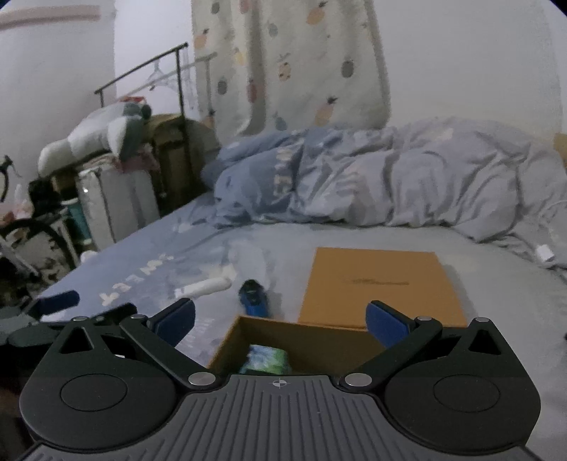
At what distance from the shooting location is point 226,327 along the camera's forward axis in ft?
1.522

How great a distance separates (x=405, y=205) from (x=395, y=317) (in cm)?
76.5

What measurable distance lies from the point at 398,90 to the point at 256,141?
0.735 meters

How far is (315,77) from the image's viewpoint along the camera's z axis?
1147mm

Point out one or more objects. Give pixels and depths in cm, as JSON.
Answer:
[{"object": "green packet", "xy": [264, 360], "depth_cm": 27.9}, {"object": "box", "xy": [301, 340], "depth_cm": 31.7}]

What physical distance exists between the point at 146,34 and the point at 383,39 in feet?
5.582

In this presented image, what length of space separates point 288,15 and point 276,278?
4.409 ft

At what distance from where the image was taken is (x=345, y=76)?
1086mm

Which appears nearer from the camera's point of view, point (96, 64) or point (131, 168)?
point (131, 168)

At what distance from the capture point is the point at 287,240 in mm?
767

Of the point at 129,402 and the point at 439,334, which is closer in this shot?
the point at 129,402

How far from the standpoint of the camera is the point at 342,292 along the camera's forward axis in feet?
1.506

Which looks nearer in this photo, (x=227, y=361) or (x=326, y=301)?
(x=227, y=361)

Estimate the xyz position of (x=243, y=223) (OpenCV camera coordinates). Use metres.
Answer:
(-0.127, -0.053, 0.896)

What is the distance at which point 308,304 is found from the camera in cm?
44.0

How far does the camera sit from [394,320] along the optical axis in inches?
3.89

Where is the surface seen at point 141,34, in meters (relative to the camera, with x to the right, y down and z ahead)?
(-1.083, -1.594, 1.399)

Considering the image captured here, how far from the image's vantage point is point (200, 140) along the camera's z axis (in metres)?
1.544
